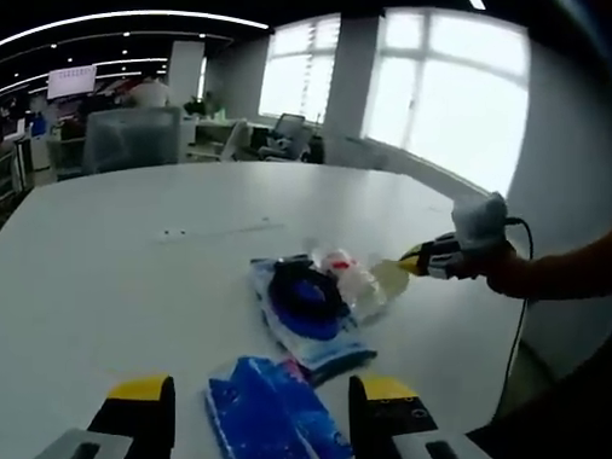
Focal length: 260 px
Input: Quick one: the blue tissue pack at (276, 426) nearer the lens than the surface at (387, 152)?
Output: Yes
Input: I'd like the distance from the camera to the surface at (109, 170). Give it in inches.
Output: The surface at (109, 170) sits about 32.7in away.
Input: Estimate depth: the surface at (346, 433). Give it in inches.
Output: Somewhere near 8.0in.
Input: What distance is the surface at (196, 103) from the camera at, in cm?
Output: Approximately 303.3cm.
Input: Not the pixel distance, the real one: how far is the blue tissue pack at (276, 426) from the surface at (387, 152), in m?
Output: Estimated: 2.666m.
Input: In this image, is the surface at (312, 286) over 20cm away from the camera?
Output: Yes
